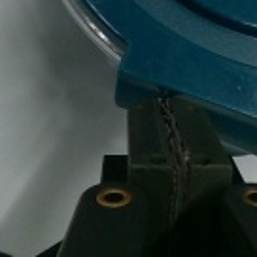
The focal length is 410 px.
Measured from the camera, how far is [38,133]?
0.164 metres

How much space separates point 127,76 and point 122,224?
0.110 ft

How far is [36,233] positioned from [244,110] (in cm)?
10.0

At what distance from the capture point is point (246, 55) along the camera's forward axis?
8.9cm

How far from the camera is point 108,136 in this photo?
0.540ft

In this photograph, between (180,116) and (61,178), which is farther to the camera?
(61,178)

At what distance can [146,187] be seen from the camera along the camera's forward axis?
0.249ft

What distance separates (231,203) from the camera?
0.073m

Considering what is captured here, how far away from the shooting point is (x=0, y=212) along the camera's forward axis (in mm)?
156

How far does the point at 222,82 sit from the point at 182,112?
0.035ft

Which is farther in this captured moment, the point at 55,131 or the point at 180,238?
the point at 55,131

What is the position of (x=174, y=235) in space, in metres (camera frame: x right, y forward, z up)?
(0.009, 0.079, -0.020)

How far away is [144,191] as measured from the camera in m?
0.074

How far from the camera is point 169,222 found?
0.078m

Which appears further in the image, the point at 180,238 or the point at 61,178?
the point at 61,178

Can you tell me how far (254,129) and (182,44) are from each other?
0.079 ft

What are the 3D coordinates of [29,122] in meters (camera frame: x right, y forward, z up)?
(-0.040, 0.164, 0.003)

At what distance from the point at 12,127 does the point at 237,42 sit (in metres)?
0.104

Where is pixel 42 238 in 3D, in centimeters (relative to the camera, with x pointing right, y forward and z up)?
(-3.2, 15.4, -4.1)

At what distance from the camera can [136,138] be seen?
0.267ft
